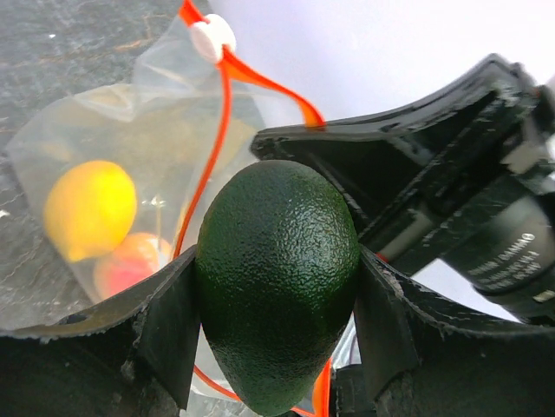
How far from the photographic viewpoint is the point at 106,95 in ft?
1.378

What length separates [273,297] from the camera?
0.334ft

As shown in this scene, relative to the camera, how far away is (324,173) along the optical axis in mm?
168

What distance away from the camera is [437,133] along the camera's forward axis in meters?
0.128

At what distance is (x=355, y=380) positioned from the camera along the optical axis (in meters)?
0.433

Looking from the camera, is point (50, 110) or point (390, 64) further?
point (390, 64)

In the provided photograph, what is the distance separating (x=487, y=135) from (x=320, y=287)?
7.8cm

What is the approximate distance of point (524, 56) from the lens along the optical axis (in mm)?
516

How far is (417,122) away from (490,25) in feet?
1.774

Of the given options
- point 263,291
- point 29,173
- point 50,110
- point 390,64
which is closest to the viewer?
point 263,291

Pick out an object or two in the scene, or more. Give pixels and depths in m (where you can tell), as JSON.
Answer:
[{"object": "zip-top bag", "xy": [104, 156]}, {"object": "dark green fruit", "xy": [277, 277], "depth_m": 0.102}, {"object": "yellow fruit", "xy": [88, 210]}]

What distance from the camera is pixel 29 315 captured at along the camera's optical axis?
0.287m

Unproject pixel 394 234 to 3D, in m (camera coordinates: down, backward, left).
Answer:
(0.012, -0.145, -0.048)

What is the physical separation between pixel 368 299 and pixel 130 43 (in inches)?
20.42

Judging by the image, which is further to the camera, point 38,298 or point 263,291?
point 38,298

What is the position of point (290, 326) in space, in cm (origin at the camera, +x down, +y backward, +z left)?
(3.6, -10.3, -0.2)

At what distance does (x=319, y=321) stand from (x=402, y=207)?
0.064 metres

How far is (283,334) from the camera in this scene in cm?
10.3
